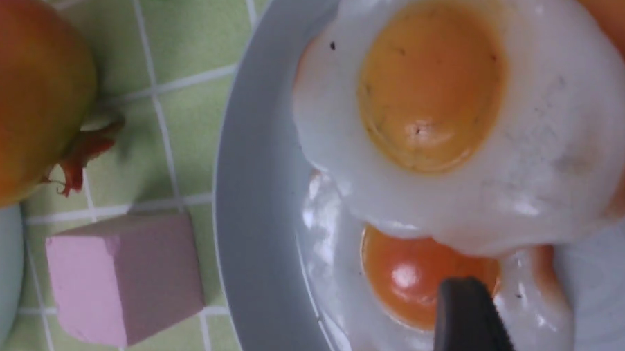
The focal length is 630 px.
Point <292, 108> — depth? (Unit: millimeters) 184 millimeters
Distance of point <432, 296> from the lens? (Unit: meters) 0.167 meters
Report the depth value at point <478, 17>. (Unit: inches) 5.7 inches
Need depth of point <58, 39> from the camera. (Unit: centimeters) 20.5 centimeters
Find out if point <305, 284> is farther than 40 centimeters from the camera no
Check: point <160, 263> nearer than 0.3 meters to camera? yes
